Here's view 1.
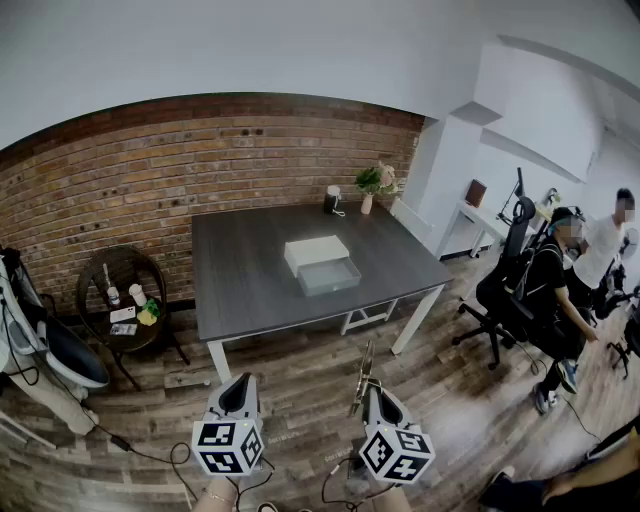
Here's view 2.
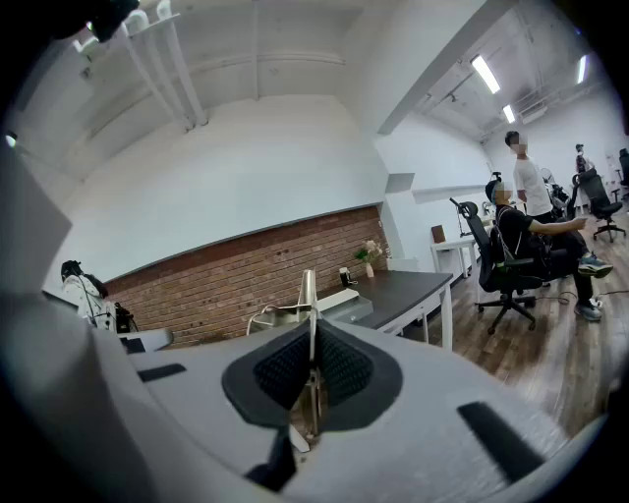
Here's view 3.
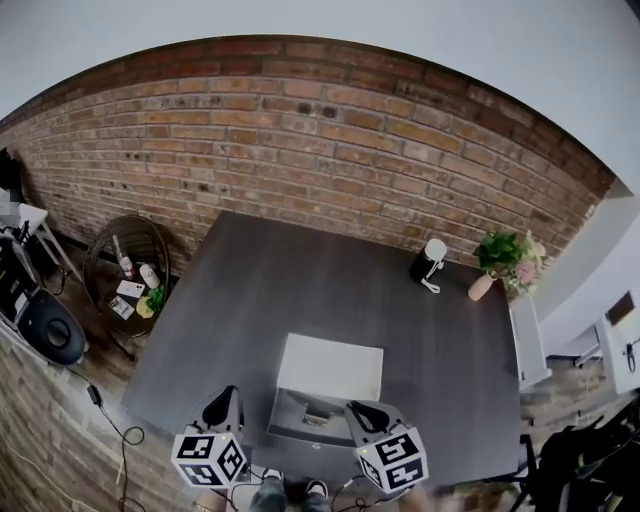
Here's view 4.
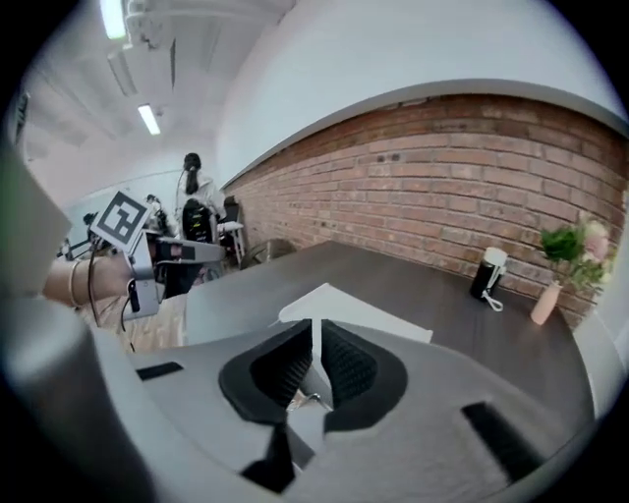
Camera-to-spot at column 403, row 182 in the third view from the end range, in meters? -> Judging by eye, the spot at column 403, row 182 in the third view from the end is 1.34 meters from the camera.
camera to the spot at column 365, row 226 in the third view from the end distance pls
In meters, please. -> The spot at column 365, row 226 in the third view from the end lies at roughly 1.49 meters from the camera.
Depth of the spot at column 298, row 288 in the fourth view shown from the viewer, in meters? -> The spot at column 298, row 288 in the fourth view shown has a depth from the camera of 0.47 meters.
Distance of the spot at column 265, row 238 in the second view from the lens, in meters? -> The picture puts the spot at column 265, row 238 in the second view at a depth of 1.27 meters.
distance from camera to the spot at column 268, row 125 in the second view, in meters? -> Seen from the camera, the spot at column 268, row 125 in the second view lies at a depth of 1.25 meters.
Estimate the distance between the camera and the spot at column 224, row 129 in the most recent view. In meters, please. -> The z-distance from the camera to the spot at column 224, row 129 in the most recent view is 2.01 meters.
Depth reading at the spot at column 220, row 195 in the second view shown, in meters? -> The range from the camera to the spot at column 220, row 195 in the second view shown is 1.08 meters.
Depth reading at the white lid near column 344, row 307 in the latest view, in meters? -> From where the picture was taken, the white lid near column 344, row 307 in the latest view is about 0.28 meters away.
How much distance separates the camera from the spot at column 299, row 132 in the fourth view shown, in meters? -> The spot at column 299, row 132 in the fourth view shown appears at a camera distance of 0.74 meters.
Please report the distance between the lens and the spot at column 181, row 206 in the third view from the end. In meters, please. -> The camera's distance to the spot at column 181, row 206 in the third view from the end comes out to 1.00 meters.
